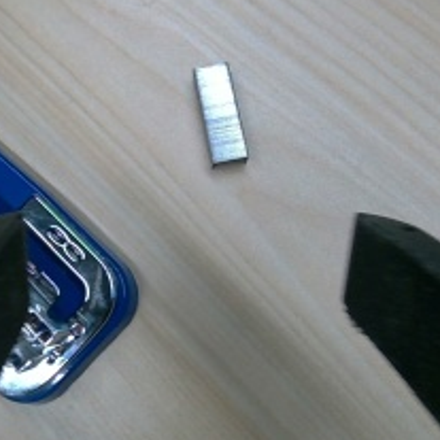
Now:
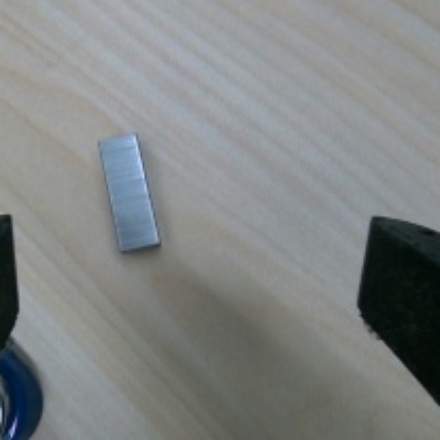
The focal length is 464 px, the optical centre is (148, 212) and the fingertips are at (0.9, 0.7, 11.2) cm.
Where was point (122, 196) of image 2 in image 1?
[213, 118]
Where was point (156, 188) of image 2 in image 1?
[243, 112]
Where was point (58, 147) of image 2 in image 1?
[153, 76]
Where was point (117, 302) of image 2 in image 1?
[206, 211]
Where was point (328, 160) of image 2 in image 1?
[399, 92]
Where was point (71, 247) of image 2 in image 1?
[164, 162]
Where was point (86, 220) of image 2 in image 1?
[179, 137]
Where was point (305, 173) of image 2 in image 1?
[377, 102]
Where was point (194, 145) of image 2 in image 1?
[277, 76]
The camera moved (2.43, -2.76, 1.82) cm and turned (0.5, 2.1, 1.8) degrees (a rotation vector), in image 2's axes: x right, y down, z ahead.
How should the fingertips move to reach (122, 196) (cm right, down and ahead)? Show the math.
Same point in image 1: (213, 118)
Lens distortion: small
With the camera's turn undone = (213, 118) rotated by (-0.5, -2.1, -1.8) degrees = (193, 121)
Parallax in y = 121 - 196 = -75 px
Pixels from centre = 121 - 212 = -91 px
Depth = (focal length × move down - pixels from centre × move ahead) / parallax = (464 × (-2.76) - (-91) × 1.82) / (-75) = (-1280.64 - (-165.62)) / (-75) = -1115.02 / (-75) = 14.9 cm
Right of the camera = (x - centre x) × depth / focal length = (122 - 148) × 14.9 / 464 = -0.8 cm
Down from the camera = (y - centre y) × depth / focal length = (196 - 212) × 14.9 / 464 = -0.5 cm
From the fingertips = (right, down, depth) - fingertips = (-0.8, -0.5, 14.9) - (0.9, 0.7, 11.2) = (-1.7, -1.2, 3.7) cm
Would the fingertips close on that exact spot? no
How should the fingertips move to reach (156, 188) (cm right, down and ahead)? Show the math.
Same point in image 1: (243, 112)
Lens distortion: small
With the camera's turn undone = (243, 112) rotated by (-0.5, -2.1, -1.8) degrees = (222, 114)
Parallax in y = 114 - 188 = -74 px
Pixels from centre = 114 - 212 = -98 px
Depth = (focal length × move down - pixels from centre × move ahead) / parallax = (464 × (-2.76) - (-98) × 1.82) / (-74) = (-1280.64 - (-178.36)) / (-74) = -1102.28 / (-74) = 14.9 cm
Right of the camera = (x - centre x) × depth / focal length = (156 - 148) × 14.9 / 464 = 0.3 cm
Down from the camera = (y - centre y) × depth / focal length = (188 - 212) × 14.9 / 464 = -0.8 cm
From the fingertips = (right, down, depth) - fingertips = (0.3, -0.8, 14.9) - (0.9, 0.7, 11.2) = (-0.6, -1.5, 3.7) cm
Would the fingertips close on that exact spot? no
